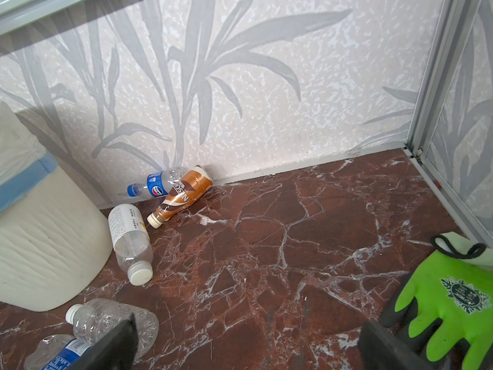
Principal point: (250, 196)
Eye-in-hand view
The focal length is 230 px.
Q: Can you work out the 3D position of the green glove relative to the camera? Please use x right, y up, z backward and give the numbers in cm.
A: (28.2, -10.9, -27.3)
